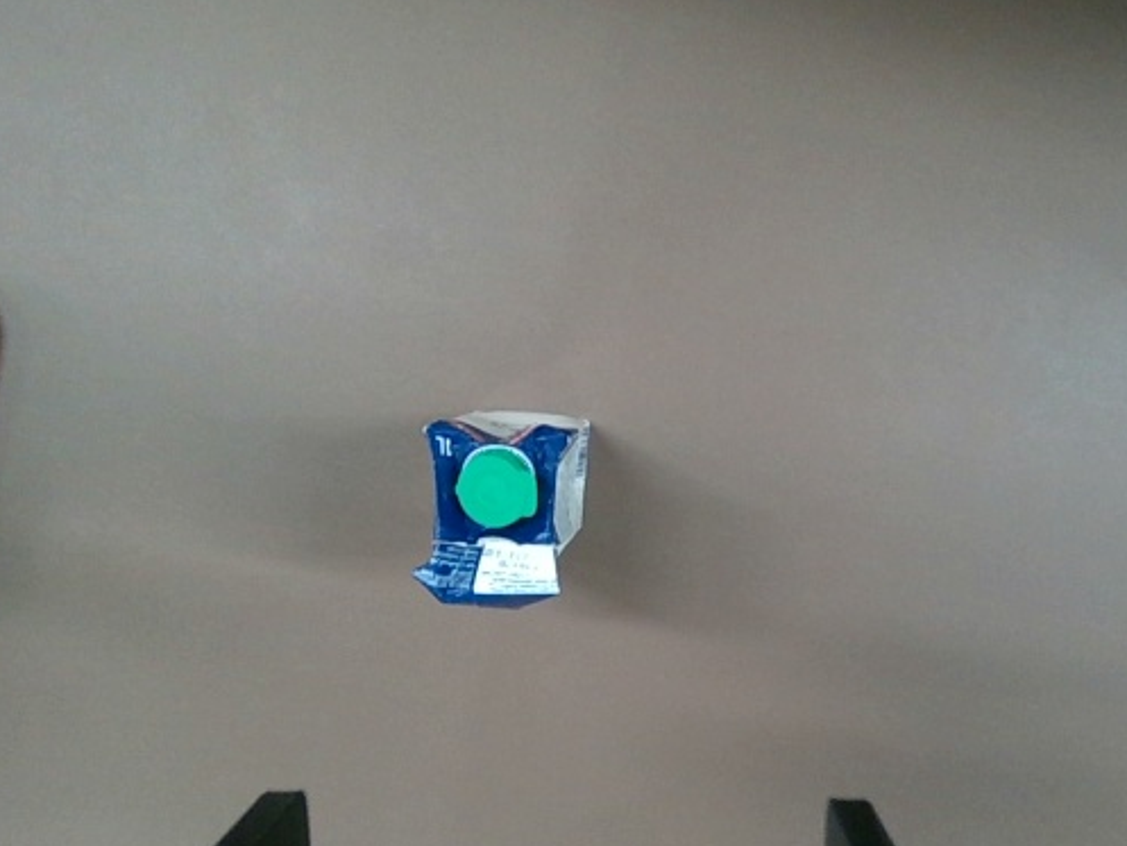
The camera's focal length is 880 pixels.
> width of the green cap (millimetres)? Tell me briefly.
I'd put it at 33 mm.
